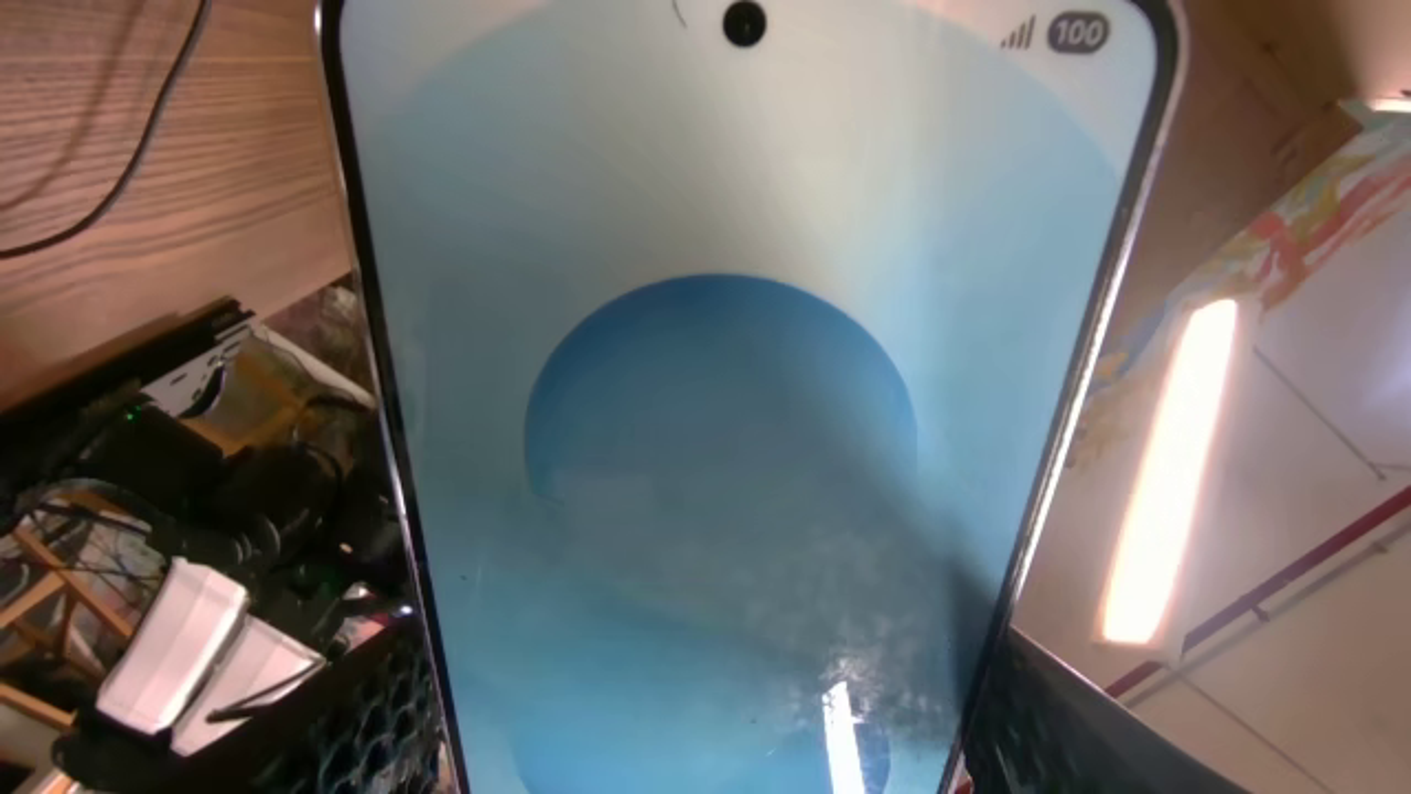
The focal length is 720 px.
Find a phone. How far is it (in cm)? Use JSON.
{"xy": [741, 221], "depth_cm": 6.2}
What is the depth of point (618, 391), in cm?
7.0
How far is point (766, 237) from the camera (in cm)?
6.3
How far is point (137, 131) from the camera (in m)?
0.338
